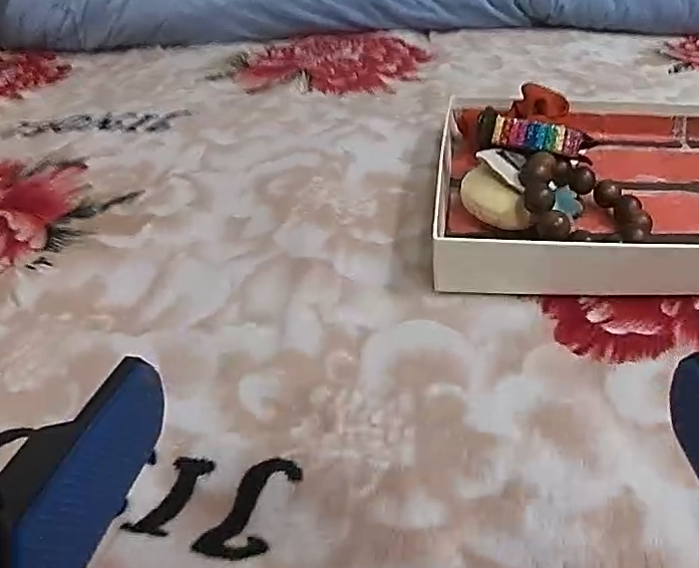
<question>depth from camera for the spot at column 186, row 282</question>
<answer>About 0.367 m</answer>
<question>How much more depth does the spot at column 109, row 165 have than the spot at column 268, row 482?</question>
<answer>About 0.280 m</answer>
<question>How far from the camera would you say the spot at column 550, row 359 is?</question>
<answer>About 0.291 m</answer>
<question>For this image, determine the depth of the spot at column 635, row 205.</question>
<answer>About 0.364 m</answer>
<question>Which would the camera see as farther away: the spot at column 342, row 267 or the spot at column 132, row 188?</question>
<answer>The spot at column 132, row 188</answer>
